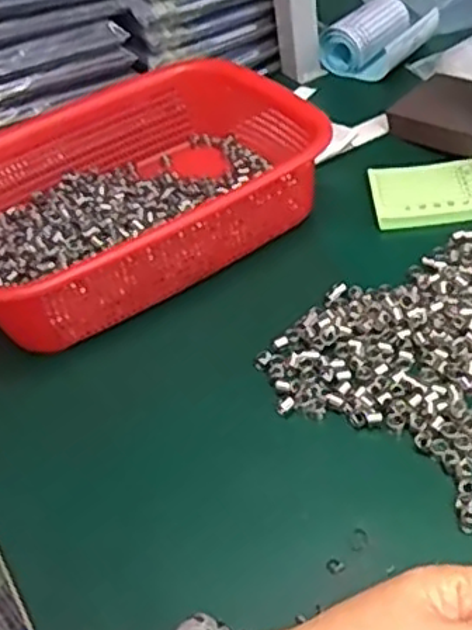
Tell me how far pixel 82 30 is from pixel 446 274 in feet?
1.363

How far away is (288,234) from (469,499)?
0.876 ft

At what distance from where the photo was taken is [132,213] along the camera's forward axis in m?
0.594

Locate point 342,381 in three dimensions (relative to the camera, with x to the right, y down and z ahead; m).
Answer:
(0.065, 0.040, 0.477)

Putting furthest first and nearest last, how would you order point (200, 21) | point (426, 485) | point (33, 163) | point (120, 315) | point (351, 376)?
point (200, 21) > point (33, 163) > point (120, 315) > point (351, 376) > point (426, 485)

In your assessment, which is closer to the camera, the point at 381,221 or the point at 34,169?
the point at 381,221

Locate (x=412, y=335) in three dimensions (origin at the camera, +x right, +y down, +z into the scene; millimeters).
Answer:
(112, 13, 493)

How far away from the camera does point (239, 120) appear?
72.2cm

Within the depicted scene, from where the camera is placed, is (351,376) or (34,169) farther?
(34,169)

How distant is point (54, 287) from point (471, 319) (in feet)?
0.850

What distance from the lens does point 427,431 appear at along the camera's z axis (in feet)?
1.443

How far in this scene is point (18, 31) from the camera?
27.45 inches

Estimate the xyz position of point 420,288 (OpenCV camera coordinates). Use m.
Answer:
(0.124, -0.018, 0.522)

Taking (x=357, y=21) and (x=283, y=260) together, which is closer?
(x=283, y=260)

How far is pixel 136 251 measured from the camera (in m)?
0.512

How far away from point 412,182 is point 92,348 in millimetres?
280

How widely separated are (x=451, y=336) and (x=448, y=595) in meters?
0.204

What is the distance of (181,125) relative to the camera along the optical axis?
2.311ft

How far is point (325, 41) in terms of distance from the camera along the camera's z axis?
805 millimetres

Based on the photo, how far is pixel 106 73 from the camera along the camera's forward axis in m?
0.745

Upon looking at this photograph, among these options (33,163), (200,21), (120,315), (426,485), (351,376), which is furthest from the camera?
(200,21)

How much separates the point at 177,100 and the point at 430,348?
1.112 feet

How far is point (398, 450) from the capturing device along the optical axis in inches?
17.30
